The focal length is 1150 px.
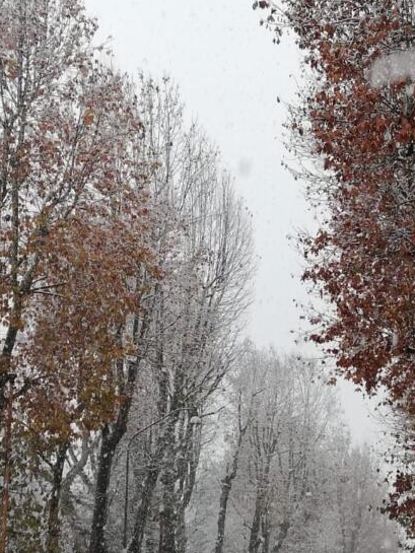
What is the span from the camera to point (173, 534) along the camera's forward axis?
45.9 meters

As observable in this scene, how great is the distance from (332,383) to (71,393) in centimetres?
963

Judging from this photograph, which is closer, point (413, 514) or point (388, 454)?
point (413, 514)

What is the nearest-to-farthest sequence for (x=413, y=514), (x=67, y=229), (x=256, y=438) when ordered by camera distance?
(x=413, y=514) → (x=67, y=229) → (x=256, y=438)

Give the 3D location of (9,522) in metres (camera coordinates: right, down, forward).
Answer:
(-5.57, 6.94, 32.77)

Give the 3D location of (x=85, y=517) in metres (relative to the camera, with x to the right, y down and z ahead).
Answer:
(-5.92, 11.78, 56.28)

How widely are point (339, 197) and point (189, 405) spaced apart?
67.6 feet

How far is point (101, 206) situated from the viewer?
2946 cm

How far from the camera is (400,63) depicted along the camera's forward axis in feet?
59.7

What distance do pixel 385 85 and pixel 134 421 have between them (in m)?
27.5

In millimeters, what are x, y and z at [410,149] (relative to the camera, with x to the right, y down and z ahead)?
(3000, -1878, 16889)

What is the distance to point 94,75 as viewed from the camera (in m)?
30.0

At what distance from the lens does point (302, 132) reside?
18868mm

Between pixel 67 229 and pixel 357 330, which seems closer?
pixel 357 330

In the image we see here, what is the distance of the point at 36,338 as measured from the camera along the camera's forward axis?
28857 millimetres

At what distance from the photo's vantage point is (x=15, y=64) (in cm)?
2886

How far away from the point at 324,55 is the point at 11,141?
13.9m

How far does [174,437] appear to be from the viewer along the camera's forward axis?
42255 mm

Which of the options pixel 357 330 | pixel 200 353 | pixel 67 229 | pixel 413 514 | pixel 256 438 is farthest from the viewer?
pixel 256 438

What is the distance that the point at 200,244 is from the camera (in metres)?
41.8

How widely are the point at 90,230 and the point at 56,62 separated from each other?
4.51 m

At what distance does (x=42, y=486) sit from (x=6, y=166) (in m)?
13.7

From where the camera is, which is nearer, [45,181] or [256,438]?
[45,181]
